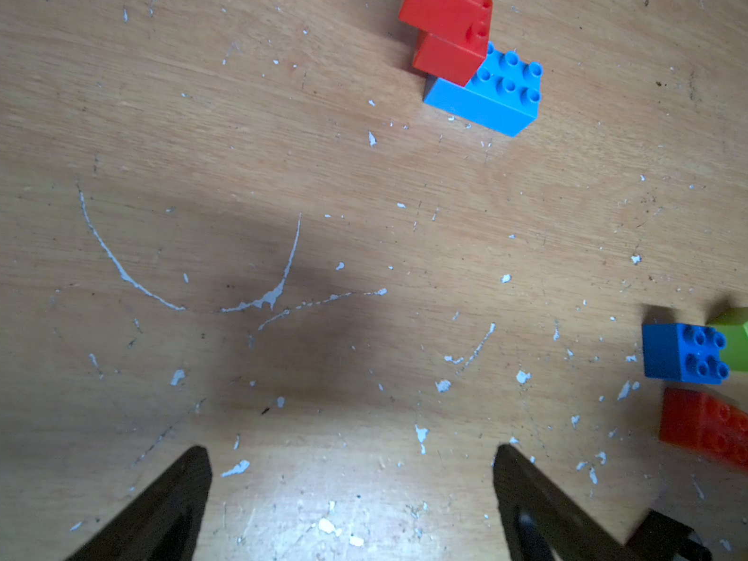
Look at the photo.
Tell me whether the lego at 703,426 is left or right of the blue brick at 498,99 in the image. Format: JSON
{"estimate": "right"}
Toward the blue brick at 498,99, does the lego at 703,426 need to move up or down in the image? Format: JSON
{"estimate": "up"}
